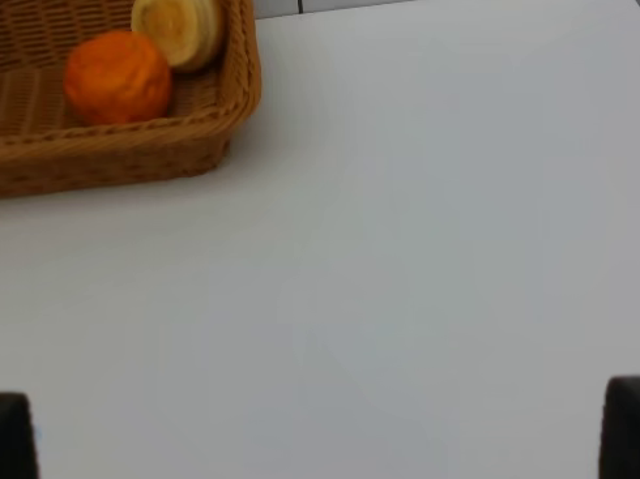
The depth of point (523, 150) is 546 mm.
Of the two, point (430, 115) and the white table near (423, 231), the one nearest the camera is the white table near (423, 231).
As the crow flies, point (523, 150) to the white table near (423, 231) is 104 mm.
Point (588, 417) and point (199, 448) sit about 197 mm from each other.
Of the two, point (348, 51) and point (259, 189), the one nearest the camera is point (259, 189).
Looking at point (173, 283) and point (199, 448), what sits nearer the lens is point (199, 448).
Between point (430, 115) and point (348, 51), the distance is 105 mm.
